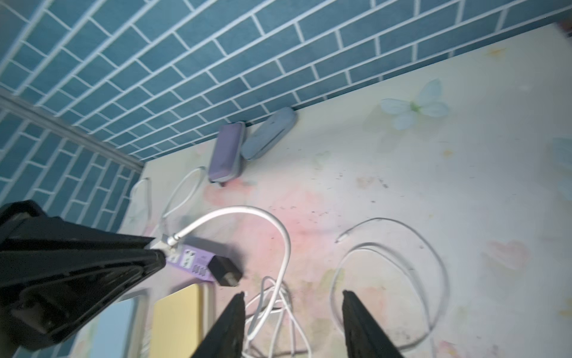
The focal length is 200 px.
**Question:** Taking 150 millimeters as the threshold, is the surface at x=403, y=248 beyond it from the camera? (yes/no)
**Answer:** yes

**Question:** Quick check: how far is the surface at x=63, y=192 from the surface at x=403, y=248 in millimeters? No need to be exact. Digits only.
**Answer:** 928

**Question:** What's the range from the camera to the surface at x=308, y=57 in millimeters? No need to be exact. Digits only.
**Answer:** 414

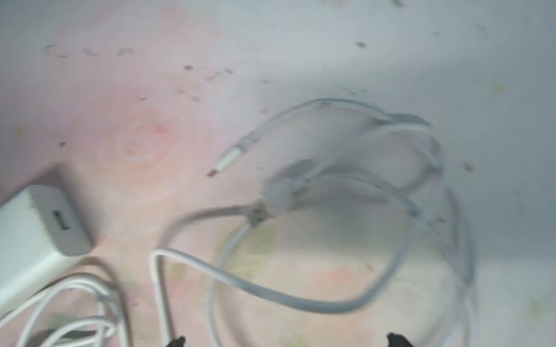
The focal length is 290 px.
**Question:** Taking 71 millimeters as the threshold, is the surface at x=512, y=43 beyond it from the camera? (yes/no)
**Answer:** yes

**Question:** Quick check: how far is the surface at x=71, y=266 from the surface at x=531, y=189 in millimeters? No need to be exact. Digits only.
**Answer:** 278

**Question:** What's the range from the camera to the surface at x=12, y=141 in millimeters? No need to be exact. Digits only.
**Answer:** 199

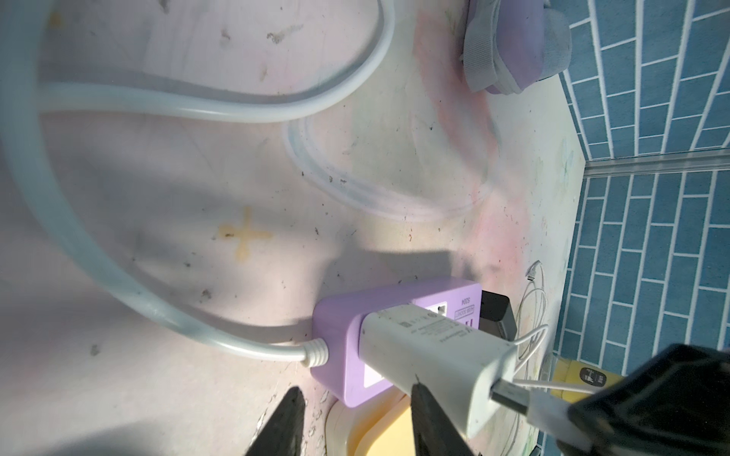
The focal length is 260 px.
**Question:** Taking 200 millimeters as the threshold, is the surface at x=240, y=363 beyond it from the camera? (yes/no)
**Answer:** no

**Question:** Quick check: how far is the surface at x=419, y=313 from the surface at x=581, y=193 in millimeters? No need to be exact. Digits only.
**Answer:** 812

**Question:** What's the range from the camera to the surface at x=419, y=313 in millimeters? No need to be exact. Digits only.
**Answer:** 146

